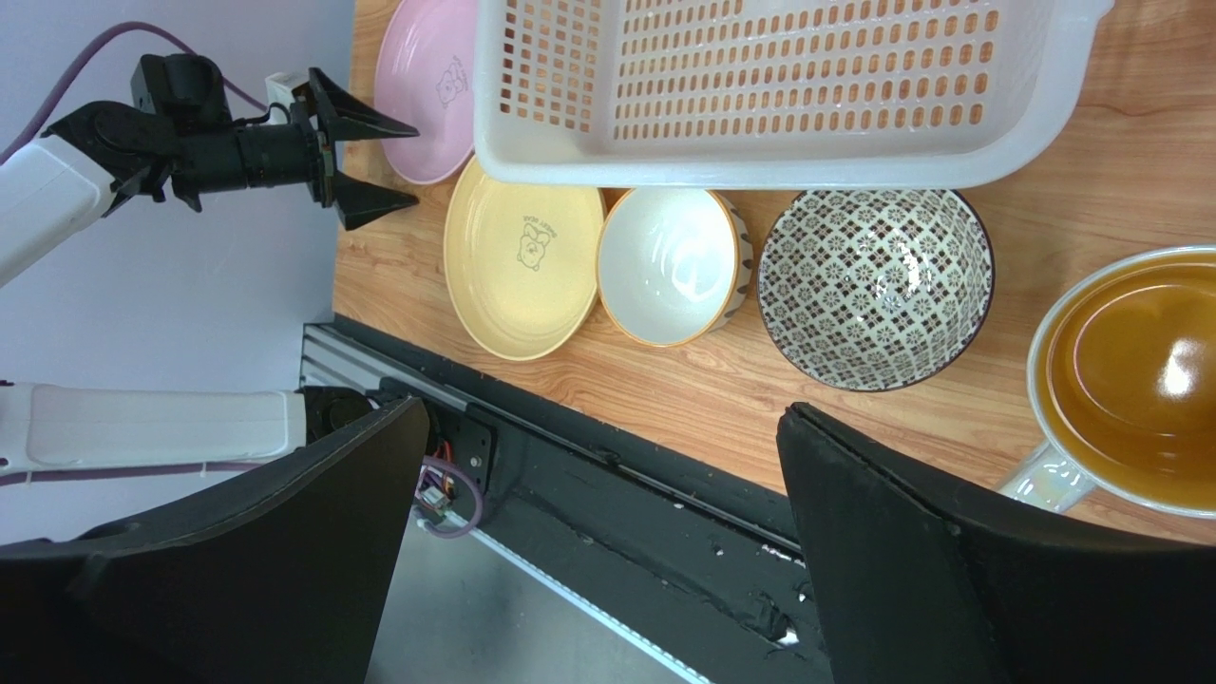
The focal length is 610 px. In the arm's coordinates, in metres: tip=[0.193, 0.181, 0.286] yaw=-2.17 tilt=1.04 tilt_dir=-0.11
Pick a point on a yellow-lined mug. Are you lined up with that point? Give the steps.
Yellow-lined mug: at (1121, 367)
Going straight down, the gripper lands at: (864, 367)
Gap right in the image: about 0.103 m
Gap up in the image: about 0.000 m
Image right, in the arm's axes = (cos(yaw), sin(yaw)) = (cos(-2.17), sin(-2.17)) = (-0.564, -0.826)
Image up, in the arm's axes = (-sin(yaw), cos(yaw)) = (0.826, -0.564)
Move = gap right * image right + gap up * image up = 0.103 * (-0.564, -0.826) + 0.000 * (0.826, -0.564) = (-0.058, -0.085) m
New position = tip + move = (0.193, 0.181) + (-0.058, -0.085) = (0.135, 0.096) m
Length of the move = sqrt((-0.058)^2 + (-0.085)^2) = 0.103 m
Lined up (within 0.02 m)? 0.103 >= 0.02, so no
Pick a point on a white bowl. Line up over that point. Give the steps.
White bowl: at (673, 274)
Going straight down, the gripper lands at: (864, 367)
Gap right in the image: about -0.136 m
Gap up in the image: about 0.059 m
Image right, in the arm's axes = (cos(yaw), sin(yaw)) = (cos(-2.17), sin(-2.17)) = (-0.564, -0.826)
Image up, in the arm's axes = (-sin(yaw), cos(yaw)) = (0.826, -0.564)
Move = gap right * image right + gap up * image up = -0.136 * (-0.564, -0.826) + 0.059 * (0.826, -0.564) = (0.125, 0.079) m
New position = tip + move = (0.193, 0.181) + (0.125, 0.079) = (0.318, 0.260) m
Length of the move = sqrt(0.125^2 + 0.079^2) = 0.148 m
Already lined up (within 0.02 m)? 0.148 >= 0.02, so no
